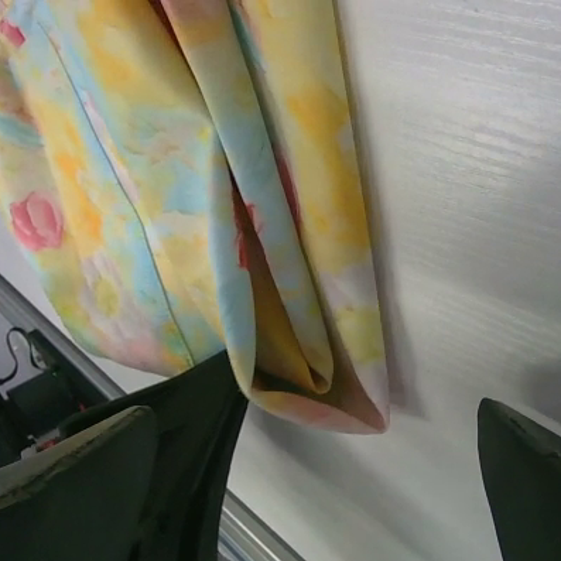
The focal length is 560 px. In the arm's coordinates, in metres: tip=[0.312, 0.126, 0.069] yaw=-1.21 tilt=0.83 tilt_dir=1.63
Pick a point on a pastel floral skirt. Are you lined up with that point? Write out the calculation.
Pastel floral skirt: at (160, 144)
Going straight down, the gripper lands at: (419, 345)
Gap right in the picture ≈ -0.091 m
Gap up in the picture ≈ 0.048 m
Picture right, in the arm's axes = (cos(yaw), sin(yaw)) = (cos(-1.21), sin(-1.21)) = (0.353, -0.936)
Picture up, in the arm's axes = (-sin(yaw), cos(yaw)) = (0.936, 0.353)
Move = gap right * picture right + gap up * picture up = -0.091 * (0.353, -0.936) + 0.048 * (0.936, 0.353) = (0.013, 0.102) m
Target = tip + move = (0.312, 0.126) + (0.013, 0.102) = (0.325, 0.228) m
Distance to move = sqrt(0.013^2 + 0.102^2) = 0.103 m
Lined up (within 0.02 m)? 0.103 >= 0.02, so no
